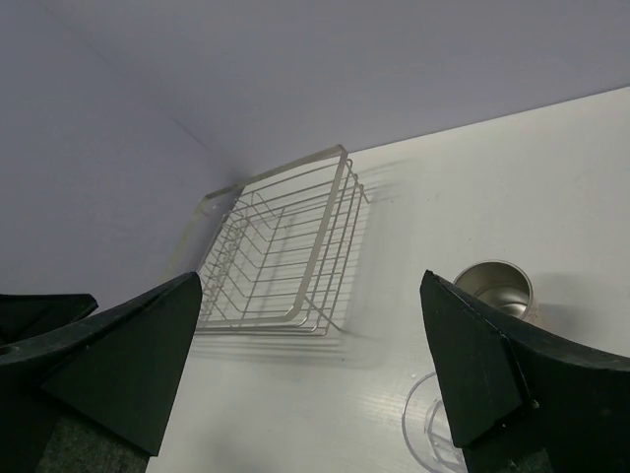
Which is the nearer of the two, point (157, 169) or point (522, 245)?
point (522, 245)

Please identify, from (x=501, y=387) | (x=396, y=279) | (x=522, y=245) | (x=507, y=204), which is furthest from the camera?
(x=396, y=279)

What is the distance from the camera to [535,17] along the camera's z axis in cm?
46.9

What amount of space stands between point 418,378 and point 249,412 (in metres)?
0.275

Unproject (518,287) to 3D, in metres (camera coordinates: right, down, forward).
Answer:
(0.197, 0.053, 0.389)

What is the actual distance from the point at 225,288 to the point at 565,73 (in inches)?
27.15

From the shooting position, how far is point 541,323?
0.396 m

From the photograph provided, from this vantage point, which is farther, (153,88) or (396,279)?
(153,88)

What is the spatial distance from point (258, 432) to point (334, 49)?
587 millimetres

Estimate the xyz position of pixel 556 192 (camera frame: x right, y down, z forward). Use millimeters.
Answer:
(288, -52, 473)

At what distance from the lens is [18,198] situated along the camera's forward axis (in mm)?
704

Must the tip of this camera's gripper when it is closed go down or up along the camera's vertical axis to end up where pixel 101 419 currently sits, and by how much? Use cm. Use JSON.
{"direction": "down", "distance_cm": 2.3}

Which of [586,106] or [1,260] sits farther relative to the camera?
[1,260]

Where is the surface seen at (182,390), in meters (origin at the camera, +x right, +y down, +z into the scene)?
(-0.258, 0.287, 0.707)

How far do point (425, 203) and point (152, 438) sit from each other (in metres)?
0.541

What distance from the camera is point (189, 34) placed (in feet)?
2.264

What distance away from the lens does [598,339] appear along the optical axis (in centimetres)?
36.1

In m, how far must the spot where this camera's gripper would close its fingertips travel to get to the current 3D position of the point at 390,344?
0.379

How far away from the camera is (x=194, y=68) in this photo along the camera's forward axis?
0.760 meters

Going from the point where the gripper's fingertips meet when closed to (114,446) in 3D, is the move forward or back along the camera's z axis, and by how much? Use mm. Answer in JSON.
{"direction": "back", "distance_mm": 58}

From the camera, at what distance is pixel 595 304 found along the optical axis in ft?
1.241

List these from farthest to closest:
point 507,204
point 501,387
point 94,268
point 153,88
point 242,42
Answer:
point 153,88 → point 94,268 → point 242,42 → point 507,204 → point 501,387

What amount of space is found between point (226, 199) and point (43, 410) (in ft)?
3.246

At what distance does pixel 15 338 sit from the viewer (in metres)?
0.358

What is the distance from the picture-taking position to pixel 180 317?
130mm

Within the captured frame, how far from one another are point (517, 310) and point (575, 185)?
7.23 inches

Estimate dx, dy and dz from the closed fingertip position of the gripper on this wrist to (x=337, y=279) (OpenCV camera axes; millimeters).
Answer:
(28, 54, 474)
